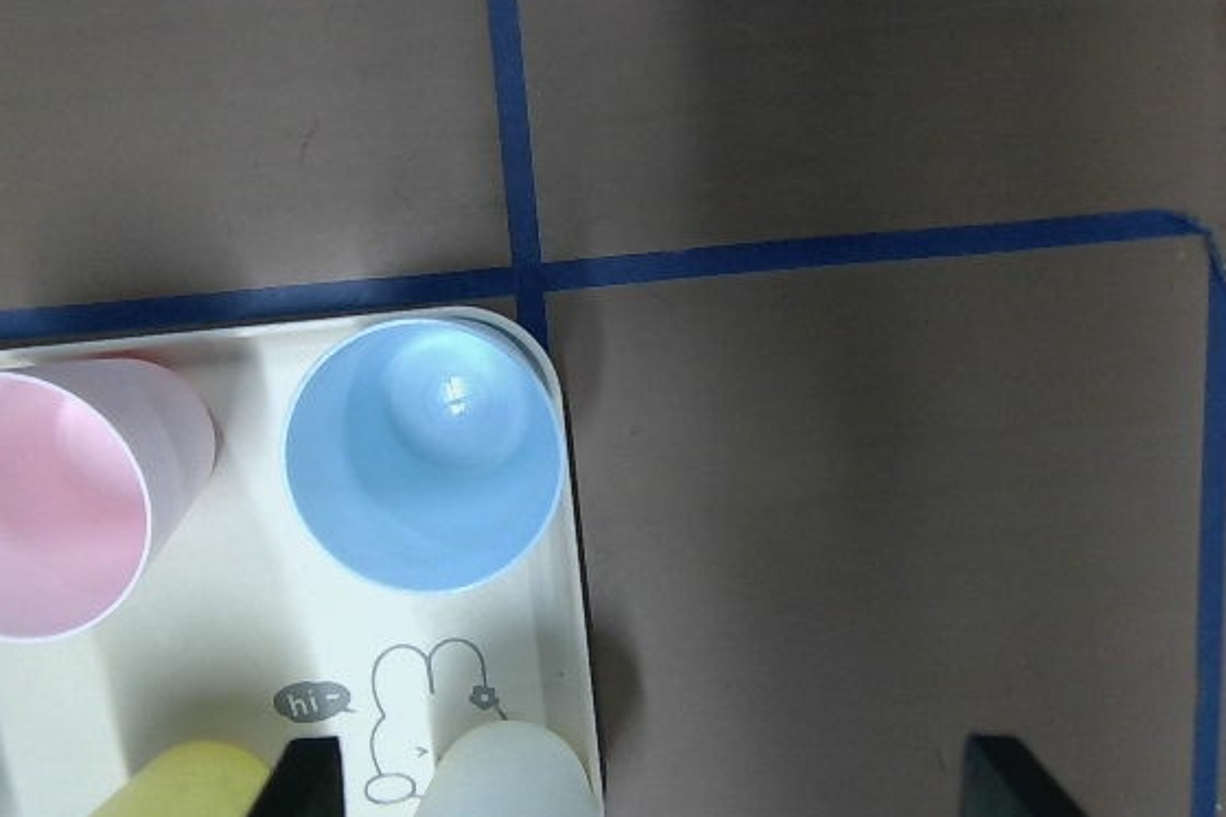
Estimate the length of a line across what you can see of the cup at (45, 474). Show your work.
Real size ~ 7.6 cm
Edges: (45, 366), (45, 638)
Apparent size = 638 - 366 = 272 px
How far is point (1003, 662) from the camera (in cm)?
37.8
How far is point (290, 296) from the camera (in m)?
0.349
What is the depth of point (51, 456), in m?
0.340
